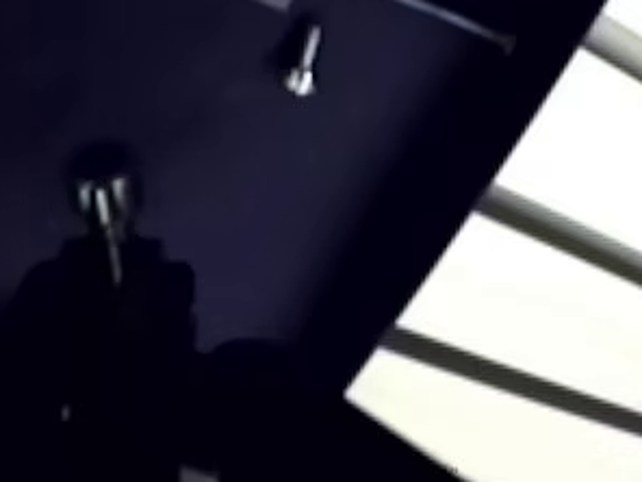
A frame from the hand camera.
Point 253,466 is 0.092 m above the table.
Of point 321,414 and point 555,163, point 321,414 is higher.
